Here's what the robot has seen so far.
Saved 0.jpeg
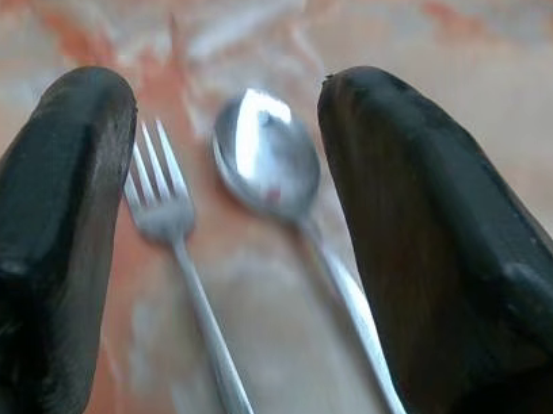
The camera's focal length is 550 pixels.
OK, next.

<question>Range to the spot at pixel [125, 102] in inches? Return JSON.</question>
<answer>{"result_in": 3.7}</answer>
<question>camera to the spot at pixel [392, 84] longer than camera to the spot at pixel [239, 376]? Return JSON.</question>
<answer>{"result": false}</answer>
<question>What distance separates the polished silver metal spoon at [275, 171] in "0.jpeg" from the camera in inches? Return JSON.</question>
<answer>{"result_in": 8.1}</answer>
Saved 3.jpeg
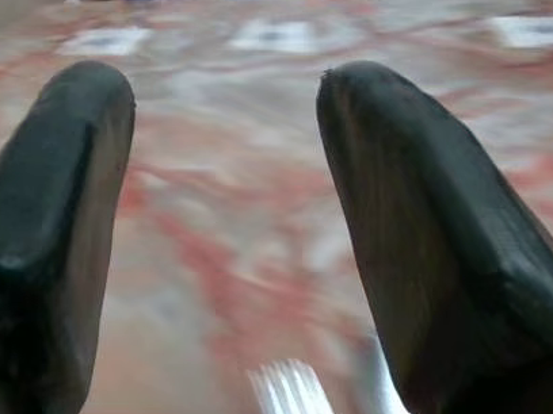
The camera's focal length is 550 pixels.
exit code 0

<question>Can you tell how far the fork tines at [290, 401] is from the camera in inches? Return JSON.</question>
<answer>{"result_in": 9.6}</answer>
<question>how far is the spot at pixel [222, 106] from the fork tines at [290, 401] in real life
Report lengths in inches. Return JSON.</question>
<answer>{"result_in": 12.3}</answer>
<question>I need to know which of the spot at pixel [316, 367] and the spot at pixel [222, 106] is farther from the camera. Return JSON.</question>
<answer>{"result": "spot at pixel [222, 106]"}</answer>
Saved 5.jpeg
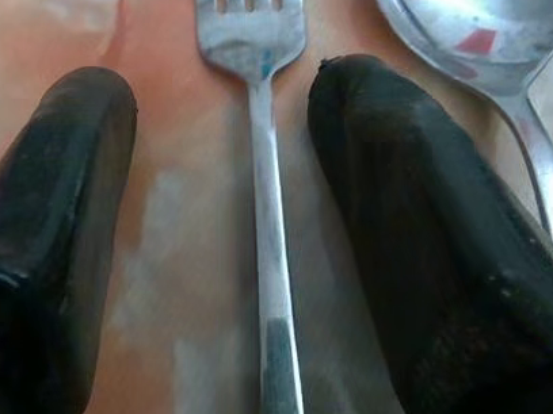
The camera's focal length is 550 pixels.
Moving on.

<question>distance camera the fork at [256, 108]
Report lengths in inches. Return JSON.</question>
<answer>{"result_in": 4.1}</answer>
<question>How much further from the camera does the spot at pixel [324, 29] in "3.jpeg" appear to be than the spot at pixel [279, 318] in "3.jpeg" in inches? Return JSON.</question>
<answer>{"result_in": 15.8}</answer>
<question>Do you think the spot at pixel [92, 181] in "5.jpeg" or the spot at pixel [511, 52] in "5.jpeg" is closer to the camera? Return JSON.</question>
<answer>{"result": "spot at pixel [92, 181] in \"5.jpeg\""}</answer>
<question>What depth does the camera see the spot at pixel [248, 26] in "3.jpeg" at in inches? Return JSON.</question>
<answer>{"result_in": 28.3}</answer>
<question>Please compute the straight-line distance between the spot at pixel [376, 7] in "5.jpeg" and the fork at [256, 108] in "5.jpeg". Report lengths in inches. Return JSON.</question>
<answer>{"result_in": 1.5}</answer>
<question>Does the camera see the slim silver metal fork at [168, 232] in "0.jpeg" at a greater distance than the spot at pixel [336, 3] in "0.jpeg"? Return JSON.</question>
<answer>{"result": false}</answer>
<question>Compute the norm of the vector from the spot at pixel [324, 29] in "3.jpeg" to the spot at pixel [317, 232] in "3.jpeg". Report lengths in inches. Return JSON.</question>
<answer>{"result_in": 16.6}</answer>
